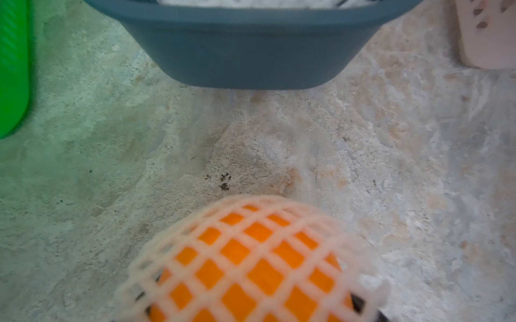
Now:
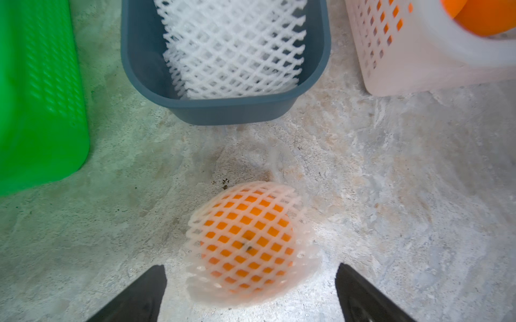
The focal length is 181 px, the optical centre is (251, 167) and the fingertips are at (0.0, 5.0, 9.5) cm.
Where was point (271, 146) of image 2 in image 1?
[300, 131]
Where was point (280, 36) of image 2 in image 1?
out of view
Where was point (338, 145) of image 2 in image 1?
[407, 141]
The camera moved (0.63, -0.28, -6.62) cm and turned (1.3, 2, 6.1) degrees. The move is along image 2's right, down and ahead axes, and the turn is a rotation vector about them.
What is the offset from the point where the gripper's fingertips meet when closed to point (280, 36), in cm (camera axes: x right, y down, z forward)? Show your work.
Same point in image 1: out of view, so can't triangulate
Estimated depth ≈ 14.0 cm
Right of the camera ≈ 2.2 cm
Down from the camera ≈ -9.6 cm
Offset = (right, down, depth) - fingertips = (2.2, -9.6, 14.0) - (0.0, 5.0, 9.5) = (2.2, -14.6, 4.5) cm
Is that point where the fingertips would close? no
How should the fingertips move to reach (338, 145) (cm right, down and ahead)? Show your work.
Same point in image 1: (407, 141)
Lens distortion: small
Without the rotation = (407, 141) rotated by (-1.3, -2, -6.1) degrees = (392, 130)
Disparity in x = 392 - 338 = 54 px
Pixels from centre = 392 - 251 = 141 px
Depth = (focal length * move right - pixels from centre * move ahead) / disparity = (181 * 0.63 - 141 * (-6.62)) / 54 = (114.03 - (-933.42)) / 54 = 1047.45 / 54 = 19.4 cm
Right of the camera ≈ 9.3 cm
Down from the camera ≈ -2.2 cm
Offset = (right, down, depth) - fingertips = (9.3, -2.2, 19.4) - (0.0, 5.0, 9.5) = (9.3, -7.2, 9.9) cm
Is that point where the fingertips would close? no
